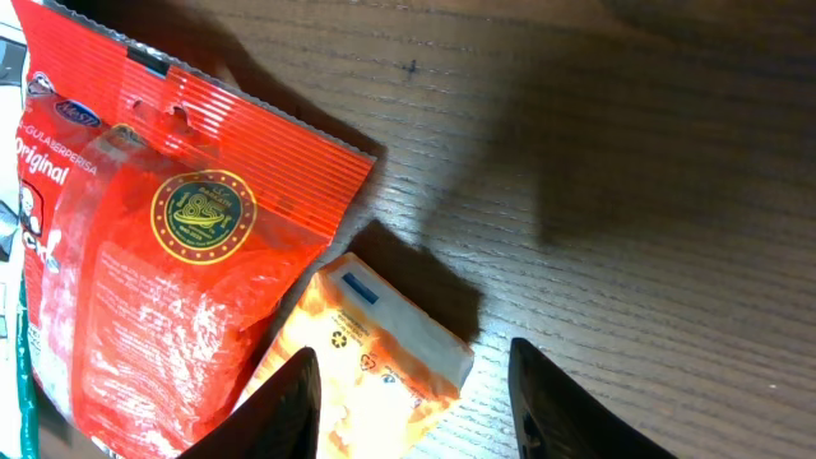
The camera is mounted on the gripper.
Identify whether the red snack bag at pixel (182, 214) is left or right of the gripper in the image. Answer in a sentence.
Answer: For the red snack bag, it's left.
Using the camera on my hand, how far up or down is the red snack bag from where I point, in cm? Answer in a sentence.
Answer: That's 2.7 cm up, gripper frame.
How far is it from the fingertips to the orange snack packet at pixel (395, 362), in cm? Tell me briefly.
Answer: roughly 1.3 cm
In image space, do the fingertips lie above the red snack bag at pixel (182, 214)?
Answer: No.
